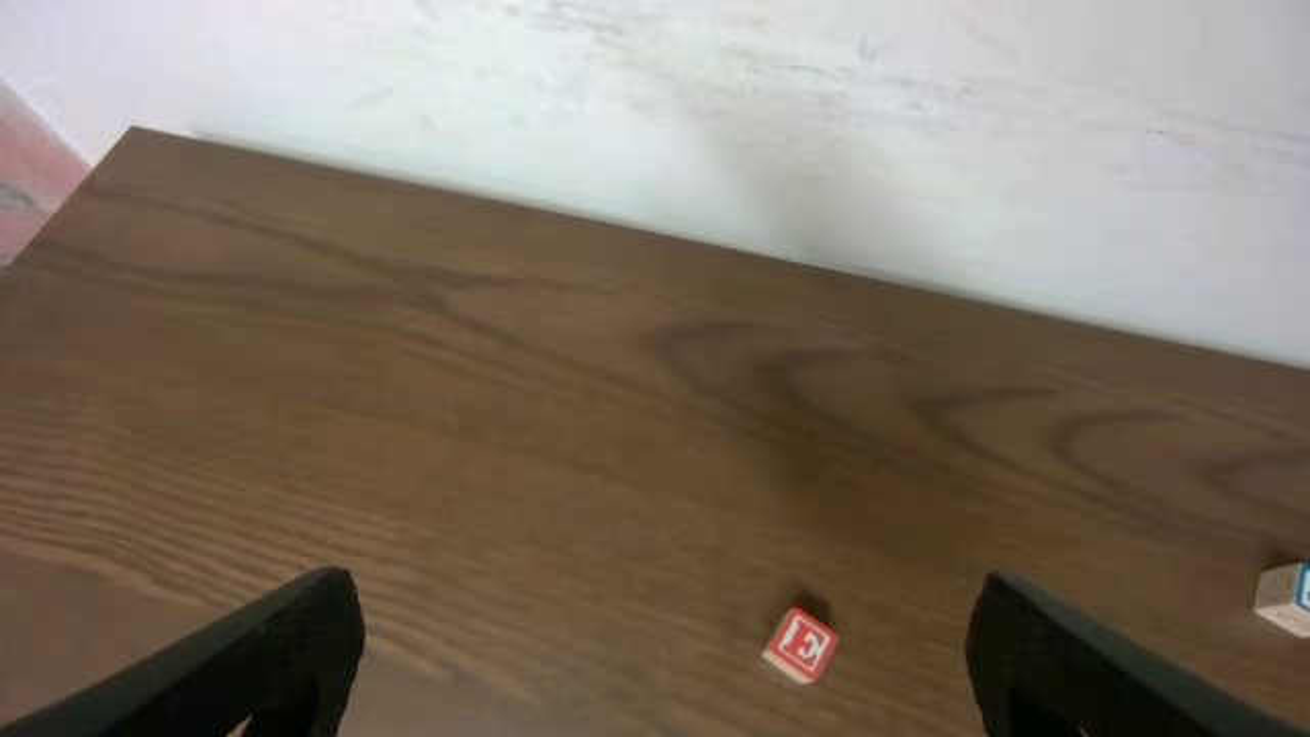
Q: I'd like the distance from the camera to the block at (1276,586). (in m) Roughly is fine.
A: ~0.41 metres
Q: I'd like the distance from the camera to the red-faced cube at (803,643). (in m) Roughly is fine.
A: ~0.38 metres
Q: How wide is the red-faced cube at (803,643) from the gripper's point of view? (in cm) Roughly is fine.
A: ~3 centimetres
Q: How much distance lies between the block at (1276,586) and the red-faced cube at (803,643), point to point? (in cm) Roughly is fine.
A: ~31 centimetres
